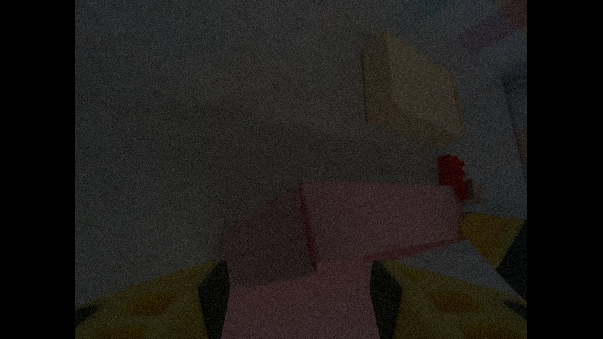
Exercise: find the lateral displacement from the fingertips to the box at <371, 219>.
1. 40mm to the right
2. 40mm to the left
1.
